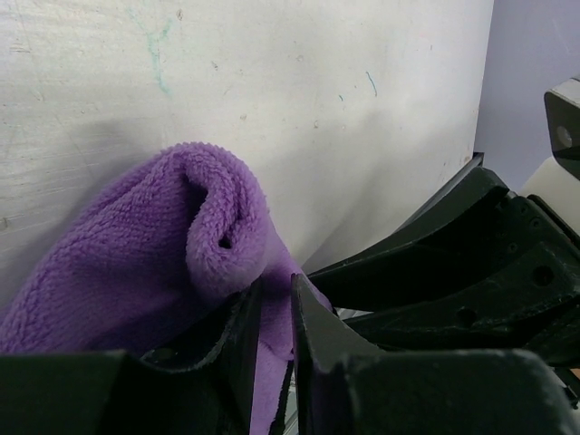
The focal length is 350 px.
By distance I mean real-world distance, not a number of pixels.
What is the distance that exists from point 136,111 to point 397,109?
0.237 metres

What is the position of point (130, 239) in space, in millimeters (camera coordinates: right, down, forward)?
(-45, 5, 95)

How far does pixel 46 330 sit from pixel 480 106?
720 millimetres

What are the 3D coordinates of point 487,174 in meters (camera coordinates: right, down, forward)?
(0.096, -0.023, 0.176)

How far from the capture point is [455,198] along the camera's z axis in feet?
0.602

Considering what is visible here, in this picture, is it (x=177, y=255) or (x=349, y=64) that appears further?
(x=349, y=64)

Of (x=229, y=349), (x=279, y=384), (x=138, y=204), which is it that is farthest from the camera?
(x=279, y=384)

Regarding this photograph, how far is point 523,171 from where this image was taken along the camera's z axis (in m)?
0.640

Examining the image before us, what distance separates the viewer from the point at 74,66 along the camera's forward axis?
0.094 m

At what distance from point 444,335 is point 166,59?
6.08 inches

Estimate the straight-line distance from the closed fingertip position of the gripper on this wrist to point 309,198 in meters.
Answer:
0.070

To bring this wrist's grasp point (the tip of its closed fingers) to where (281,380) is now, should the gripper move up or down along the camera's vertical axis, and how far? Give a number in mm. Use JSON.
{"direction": "down", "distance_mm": 56}

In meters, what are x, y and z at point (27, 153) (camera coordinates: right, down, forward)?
(-0.068, -0.017, 0.089)

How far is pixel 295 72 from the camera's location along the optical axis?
173 mm

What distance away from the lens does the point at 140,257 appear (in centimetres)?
9.9

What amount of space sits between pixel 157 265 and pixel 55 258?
25mm

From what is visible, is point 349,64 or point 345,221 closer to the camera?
point 349,64

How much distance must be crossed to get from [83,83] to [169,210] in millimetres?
42

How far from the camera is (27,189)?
9.0cm

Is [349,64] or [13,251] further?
[349,64]

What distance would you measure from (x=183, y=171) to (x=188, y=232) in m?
0.019

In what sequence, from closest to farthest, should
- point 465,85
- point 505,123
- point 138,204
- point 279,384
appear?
1. point 138,204
2. point 279,384
3. point 465,85
4. point 505,123

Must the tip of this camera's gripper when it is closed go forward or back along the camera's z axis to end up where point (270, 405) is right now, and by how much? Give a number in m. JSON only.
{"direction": "forward", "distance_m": 0.021}

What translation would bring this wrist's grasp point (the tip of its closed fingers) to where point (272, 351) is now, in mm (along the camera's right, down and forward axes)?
(-3, 37, 16)

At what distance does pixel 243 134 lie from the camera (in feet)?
0.496

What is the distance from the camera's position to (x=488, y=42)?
59.3cm

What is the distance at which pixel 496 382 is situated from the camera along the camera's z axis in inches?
1.26
